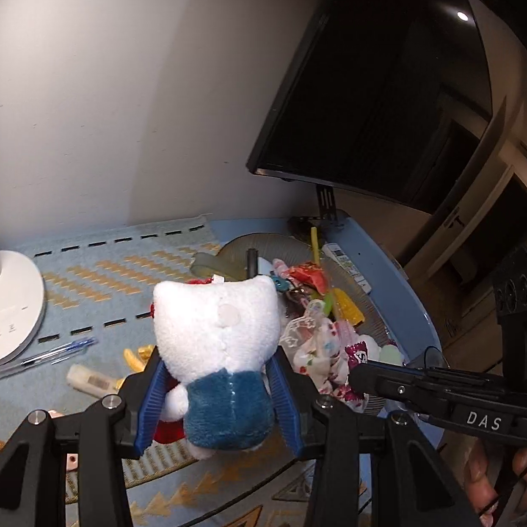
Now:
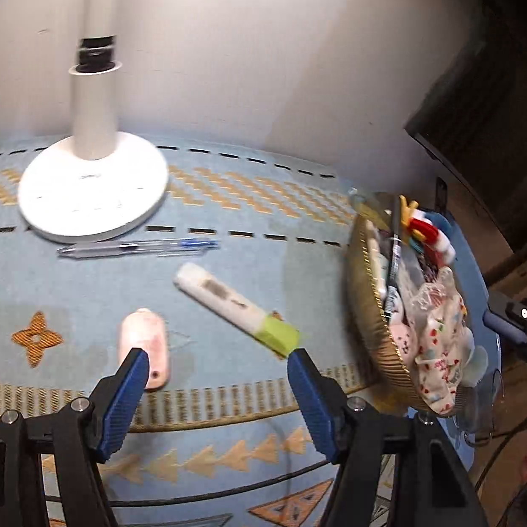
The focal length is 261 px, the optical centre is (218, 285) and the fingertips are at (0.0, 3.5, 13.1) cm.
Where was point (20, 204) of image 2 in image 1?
out of view
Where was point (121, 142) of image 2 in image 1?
[3, 264]
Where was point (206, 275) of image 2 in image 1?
[89, 372]
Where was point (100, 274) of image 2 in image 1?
[15, 388]
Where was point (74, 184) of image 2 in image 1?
out of view
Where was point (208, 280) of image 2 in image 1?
[91, 376]
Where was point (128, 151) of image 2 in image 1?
[10, 273]
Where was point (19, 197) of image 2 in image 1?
out of view
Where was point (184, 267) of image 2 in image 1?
[71, 370]
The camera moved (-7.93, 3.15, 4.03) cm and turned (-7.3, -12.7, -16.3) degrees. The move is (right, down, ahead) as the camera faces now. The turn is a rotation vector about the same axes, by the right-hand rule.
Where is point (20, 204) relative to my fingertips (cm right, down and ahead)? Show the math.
Same point in image 1: out of view, so can't triangulate
Depth ≈ 18.4 cm
Right of the camera ≈ -18.5 cm
Down from the camera ≈ -7.6 cm
From the fingertips = (right, down, depth) - fingertips = (-18.5, -7.6, 18.4) - (0.0, 3.5, 13.1) = (-18.5, -11.1, 5.3) cm
Would closing now pinch that exact spot? no
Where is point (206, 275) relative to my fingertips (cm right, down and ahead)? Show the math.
Same point in image 1: (89, 372)
Lens distortion: too large to triangulate
Depth ≈ 21.2 cm
Right of the camera = (x - centre x) · depth / focal length = (206 - 218) · 21.2 / 261 = -1.0 cm
Down from the camera = (y - centre y) · depth / focal length = (275 - 285) · 21.2 / 261 = -0.8 cm
From the fingertips = (right, down, depth) - fingertips = (-1.0, -0.8, 21.2) - (0.0, 3.5, 13.1) = (-1.0, -4.3, 8.1) cm
Would closing now pinch that exact spot? no
